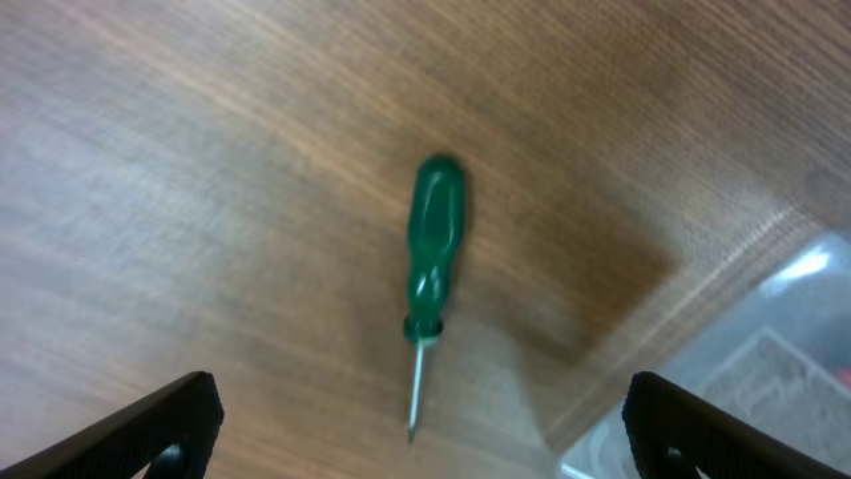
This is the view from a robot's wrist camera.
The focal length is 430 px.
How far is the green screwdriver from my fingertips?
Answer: 61 millimetres
